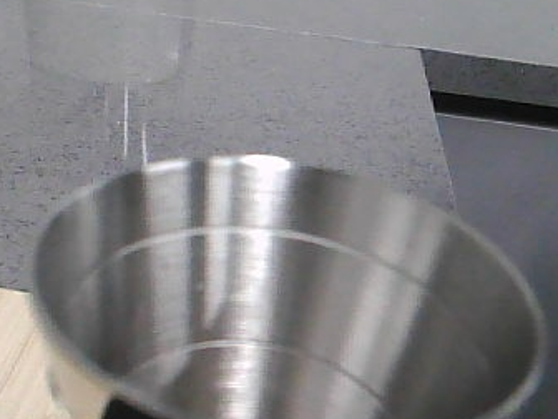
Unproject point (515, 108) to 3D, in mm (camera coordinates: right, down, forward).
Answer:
(227, -97, 799)

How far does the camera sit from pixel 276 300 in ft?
0.392

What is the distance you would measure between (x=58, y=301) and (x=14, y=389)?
227 mm

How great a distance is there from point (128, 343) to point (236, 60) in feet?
1.917

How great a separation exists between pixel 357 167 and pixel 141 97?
6.67 inches

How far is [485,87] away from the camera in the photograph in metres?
0.775

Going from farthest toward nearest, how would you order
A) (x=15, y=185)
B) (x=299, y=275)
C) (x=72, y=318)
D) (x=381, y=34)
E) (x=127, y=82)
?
(x=381, y=34), (x=127, y=82), (x=15, y=185), (x=299, y=275), (x=72, y=318)

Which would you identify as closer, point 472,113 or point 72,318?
point 72,318

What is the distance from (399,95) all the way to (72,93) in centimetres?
25.4

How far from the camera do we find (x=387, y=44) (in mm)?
765

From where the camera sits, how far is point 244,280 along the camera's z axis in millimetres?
118

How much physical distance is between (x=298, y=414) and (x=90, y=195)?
0.159 feet

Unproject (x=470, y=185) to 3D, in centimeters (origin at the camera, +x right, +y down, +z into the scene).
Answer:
(19.2, -2.4, 82.9)

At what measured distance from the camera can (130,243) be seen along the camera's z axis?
10.6 centimetres

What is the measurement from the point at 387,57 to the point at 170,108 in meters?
0.241

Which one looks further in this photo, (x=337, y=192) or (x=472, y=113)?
(x=472, y=113)

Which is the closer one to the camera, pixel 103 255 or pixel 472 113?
pixel 103 255

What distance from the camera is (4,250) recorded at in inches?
15.84

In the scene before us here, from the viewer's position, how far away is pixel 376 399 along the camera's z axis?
11.6cm

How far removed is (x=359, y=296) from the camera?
0.115 m

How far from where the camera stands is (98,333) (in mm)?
103

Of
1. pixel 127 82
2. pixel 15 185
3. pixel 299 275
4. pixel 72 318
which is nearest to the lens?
pixel 72 318

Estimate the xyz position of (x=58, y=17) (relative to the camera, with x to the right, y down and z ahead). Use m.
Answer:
(-0.194, -0.169, 0.716)
